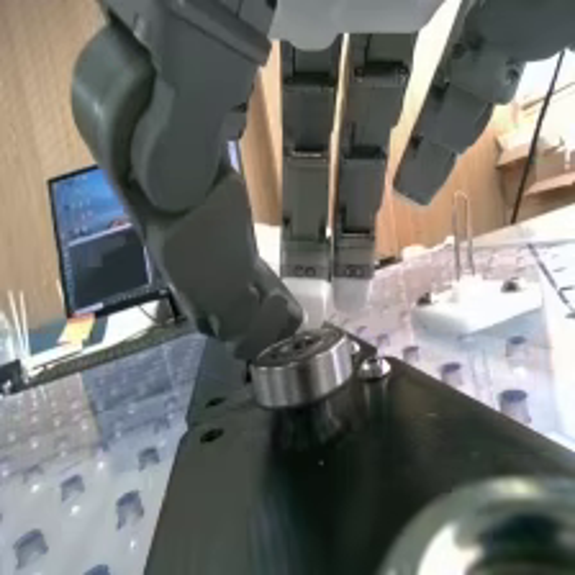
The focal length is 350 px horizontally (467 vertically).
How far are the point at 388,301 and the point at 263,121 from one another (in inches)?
104.74

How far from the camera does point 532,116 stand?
2.75 metres

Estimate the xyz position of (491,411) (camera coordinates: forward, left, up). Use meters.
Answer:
(0.070, -0.040, -0.019)

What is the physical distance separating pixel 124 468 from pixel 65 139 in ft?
9.54

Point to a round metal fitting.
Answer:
[301,368]

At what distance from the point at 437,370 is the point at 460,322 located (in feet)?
0.10

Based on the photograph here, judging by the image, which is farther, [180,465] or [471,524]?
[180,465]

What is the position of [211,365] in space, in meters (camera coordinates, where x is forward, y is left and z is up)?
(0.170, 0.038, -0.029)

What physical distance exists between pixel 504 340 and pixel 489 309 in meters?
0.02

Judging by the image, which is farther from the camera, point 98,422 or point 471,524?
point 98,422

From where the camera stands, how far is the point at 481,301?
0.467 feet

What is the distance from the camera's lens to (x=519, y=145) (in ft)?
9.10

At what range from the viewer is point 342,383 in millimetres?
77

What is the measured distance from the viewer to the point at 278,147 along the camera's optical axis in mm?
2593

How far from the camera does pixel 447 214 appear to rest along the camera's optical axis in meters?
2.79

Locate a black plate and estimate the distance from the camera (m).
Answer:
(340, 450), 0.073 m

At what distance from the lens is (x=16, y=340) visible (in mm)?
1048

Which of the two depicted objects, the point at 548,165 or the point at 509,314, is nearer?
the point at 509,314

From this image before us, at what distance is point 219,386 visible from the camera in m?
0.14
